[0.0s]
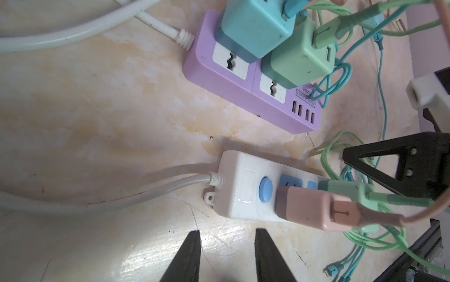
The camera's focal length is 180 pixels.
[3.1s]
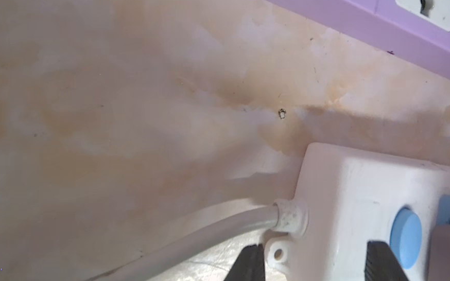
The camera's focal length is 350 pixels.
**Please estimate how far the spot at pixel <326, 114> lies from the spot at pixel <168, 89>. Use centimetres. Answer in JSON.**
{"estimate_cm": 6.5}

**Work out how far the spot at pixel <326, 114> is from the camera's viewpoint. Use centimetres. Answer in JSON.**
{"estimate_cm": 14.6}

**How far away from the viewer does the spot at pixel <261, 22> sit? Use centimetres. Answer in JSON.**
{"estimate_cm": 13.3}

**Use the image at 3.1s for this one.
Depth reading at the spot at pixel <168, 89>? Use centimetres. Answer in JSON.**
{"estimate_cm": 12.9}

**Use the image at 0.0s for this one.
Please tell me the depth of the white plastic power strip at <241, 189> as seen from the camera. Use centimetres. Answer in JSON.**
{"estimate_cm": 14.2}

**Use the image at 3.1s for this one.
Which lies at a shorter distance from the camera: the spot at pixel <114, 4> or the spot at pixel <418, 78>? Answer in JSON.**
{"estimate": "spot at pixel <114, 4>"}

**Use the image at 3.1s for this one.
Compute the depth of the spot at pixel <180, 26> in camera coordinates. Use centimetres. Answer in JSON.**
{"estimate_cm": 12.6}

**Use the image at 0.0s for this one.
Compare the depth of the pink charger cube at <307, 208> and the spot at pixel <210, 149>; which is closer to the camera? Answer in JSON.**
{"estimate": "pink charger cube at <307, 208>"}

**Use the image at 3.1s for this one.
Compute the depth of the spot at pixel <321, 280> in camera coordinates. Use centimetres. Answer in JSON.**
{"estimate_cm": 12.2}

